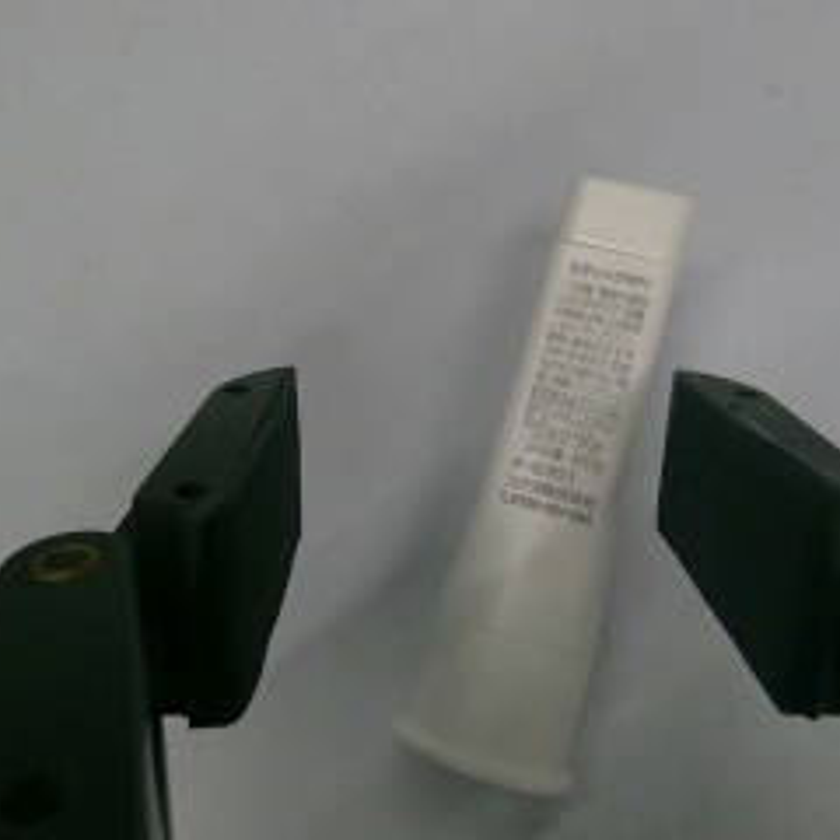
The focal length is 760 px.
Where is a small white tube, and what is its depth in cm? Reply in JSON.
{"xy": [488, 719], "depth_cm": 10.2}
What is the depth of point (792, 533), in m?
0.08
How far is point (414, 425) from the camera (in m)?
0.13
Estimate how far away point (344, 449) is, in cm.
13.3
